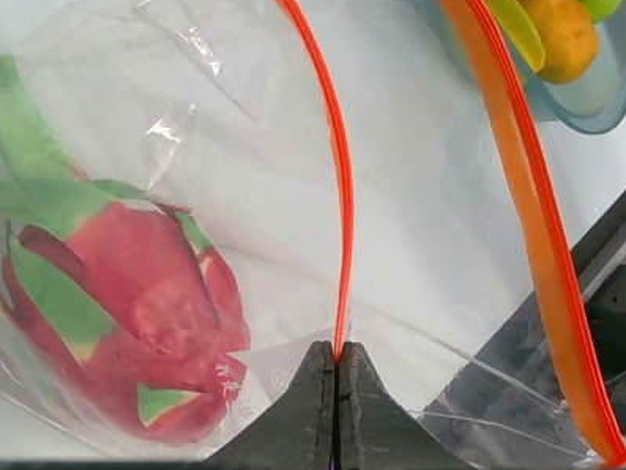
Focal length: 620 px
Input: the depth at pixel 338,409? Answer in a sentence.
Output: The camera is 4.1 in from pixel 338,409.
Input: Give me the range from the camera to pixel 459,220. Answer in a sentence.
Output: It's about 18.9 in away.
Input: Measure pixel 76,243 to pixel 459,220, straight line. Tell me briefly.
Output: Roughly 12.6 in.
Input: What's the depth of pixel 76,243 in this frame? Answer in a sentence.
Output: It's roughly 9.2 in from the lens.
